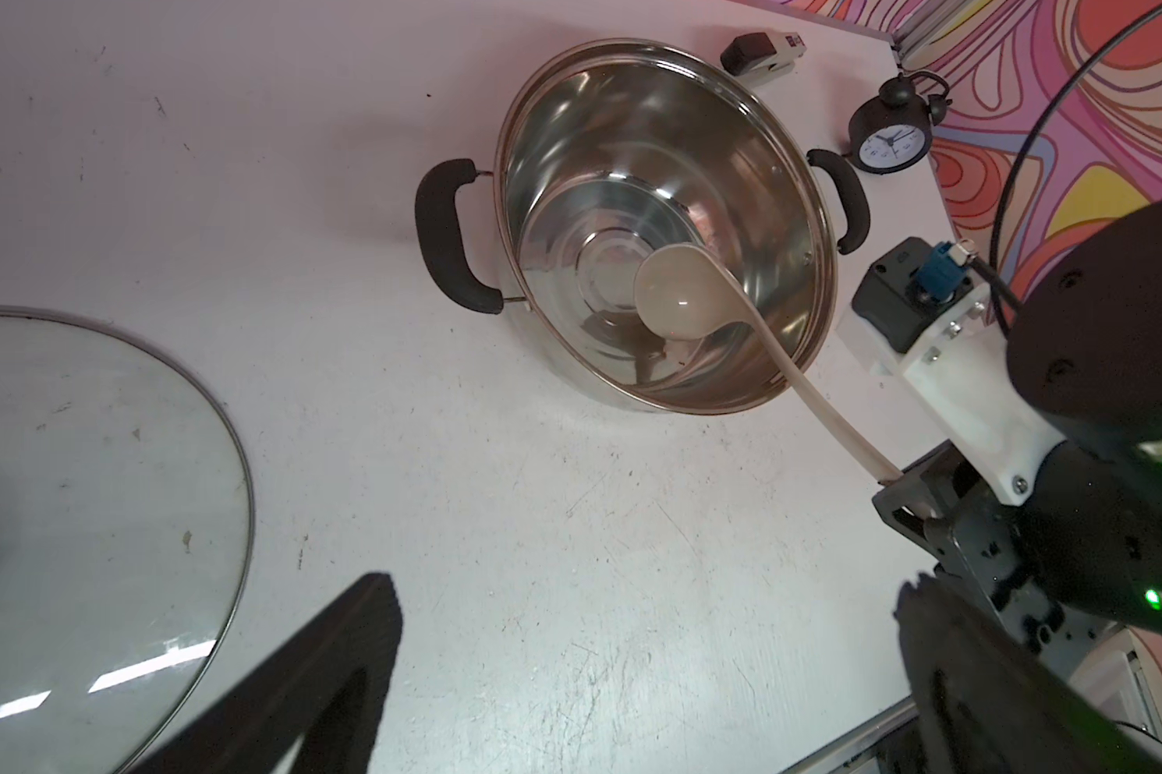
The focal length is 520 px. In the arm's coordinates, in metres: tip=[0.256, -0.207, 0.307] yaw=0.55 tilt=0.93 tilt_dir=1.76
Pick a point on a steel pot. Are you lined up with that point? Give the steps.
Steel pot: pixel (646, 155)
Spot straight below the gripper: (455, 555)
Offset right in the image ≈ 0.110 m
Offset up in the image ≈ 0.296 m
Image right, in the arm's axes = (cos(yaw), sin(yaw)) = (cos(0.55), sin(0.55)) = (0.853, 0.523)
Image up, in the arm's axes = (-sin(yaw), cos(yaw)) = (-0.523, 0.853)
Move = offset right · image right + offset up · image up = 0.110 · (0.853, 0.523) + 0.296 · (-0.523, 0.853) = (-0.061, 0.310) m
Target = tip + move = (0.256, -0.207) + (-0.061, 0.310) = (0.195, 0.103) m
Distance to move = √((-0.061)² + 0.310²) = 0.316 m
Lined up (within 0.02 m)? 0.316 ≥ 0.02, so no
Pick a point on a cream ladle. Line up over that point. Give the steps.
Cream ladle: pixel (687, 291)
Spot straight below the gripper: (455, 555)
Offset right in the image ≈ 0.139 m
Offset up in the image ≈ 0.175 m
Image right, in the arm's axes = (cos(yaw), sin(yaw)) = (cos(0.55), sin(0.55)) = (0.853, 0.523)
Image up, in the arm's axes = (-sin(yaw), cos(yaw)) = (-0.523, 0.853)
Move = offset right · image right + offset up · image up = 0.139 · (0.853, 0.523) + 0.175 · (-0.523, 0.853) = (0.027, 0.222) m
Target = tip + move = (0.256, -0.207) + (0.027, 0.222) = (0.283, 0.015) m
Distance to move = √(0.027² + 0.222²) = 0.224 m
Lined up already (within 0.02 m)? 0.224 ≥ 0.02, so no
